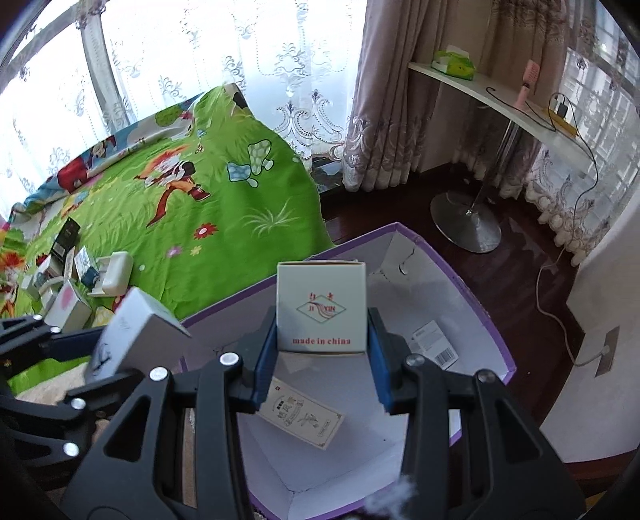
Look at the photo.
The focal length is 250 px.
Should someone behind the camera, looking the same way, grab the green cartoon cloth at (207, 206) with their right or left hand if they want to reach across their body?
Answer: right
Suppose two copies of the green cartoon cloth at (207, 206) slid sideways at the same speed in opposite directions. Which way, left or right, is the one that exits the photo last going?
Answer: right
